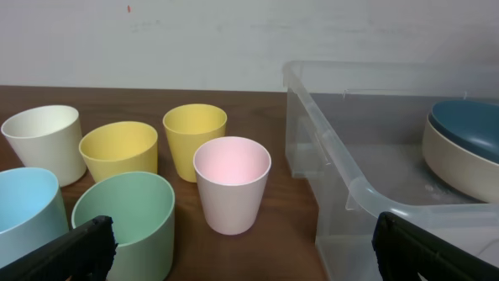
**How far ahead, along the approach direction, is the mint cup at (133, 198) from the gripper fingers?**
12.9 centimeters forward.

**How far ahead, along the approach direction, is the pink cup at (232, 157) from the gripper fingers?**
18.9 centimeters forward.

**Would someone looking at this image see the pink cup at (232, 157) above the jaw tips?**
Yes.

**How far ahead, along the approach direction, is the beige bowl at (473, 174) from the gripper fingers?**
18.3 centimeters forward.

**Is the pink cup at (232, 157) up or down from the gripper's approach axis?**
Go down.

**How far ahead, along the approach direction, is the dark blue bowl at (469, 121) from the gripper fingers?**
27.7 centimeters forward.

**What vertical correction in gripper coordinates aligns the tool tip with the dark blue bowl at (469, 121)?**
Move 8.1 centimeters down.

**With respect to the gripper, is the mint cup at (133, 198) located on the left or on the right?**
I'd say left.

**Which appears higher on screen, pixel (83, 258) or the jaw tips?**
The jaw tips are higher in the photo.

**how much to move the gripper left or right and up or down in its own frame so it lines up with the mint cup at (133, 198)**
The gripper should go 9.7 centimeters left and 9.4 centimeters down.

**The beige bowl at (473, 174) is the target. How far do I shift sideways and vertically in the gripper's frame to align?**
It's 26.6 centimeters right and 10.5 centimeters down.

